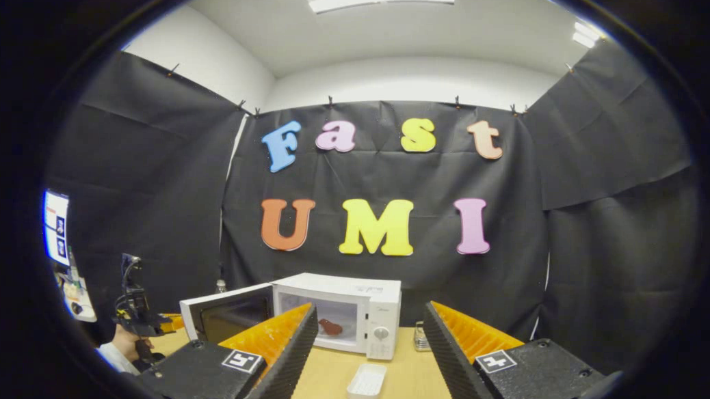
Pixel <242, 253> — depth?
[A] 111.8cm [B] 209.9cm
[A]
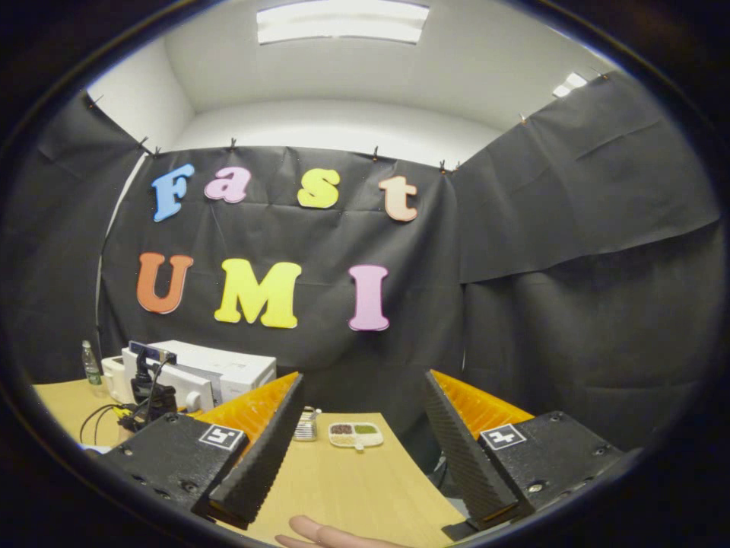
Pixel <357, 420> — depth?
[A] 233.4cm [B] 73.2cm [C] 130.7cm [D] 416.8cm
[B]
